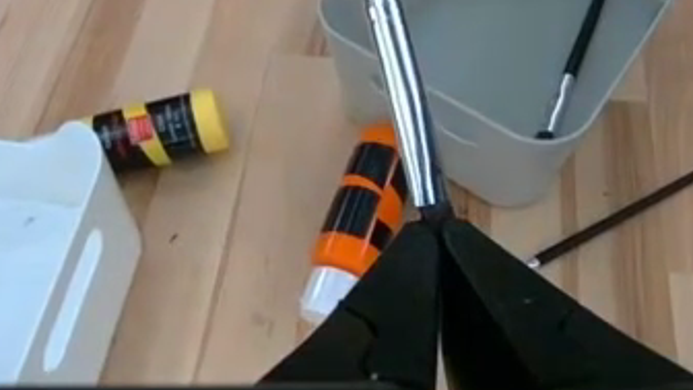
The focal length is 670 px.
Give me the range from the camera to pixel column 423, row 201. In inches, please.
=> 4.3 inches
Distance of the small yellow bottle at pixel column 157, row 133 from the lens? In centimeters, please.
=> 34.2 centimeters
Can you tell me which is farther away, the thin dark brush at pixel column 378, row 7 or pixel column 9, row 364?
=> pixel column 9, row 364
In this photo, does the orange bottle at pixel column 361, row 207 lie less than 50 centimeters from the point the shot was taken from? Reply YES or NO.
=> YES
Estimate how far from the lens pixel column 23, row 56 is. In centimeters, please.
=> 40.9 centimeters
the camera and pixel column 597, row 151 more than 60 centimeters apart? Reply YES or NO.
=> NO
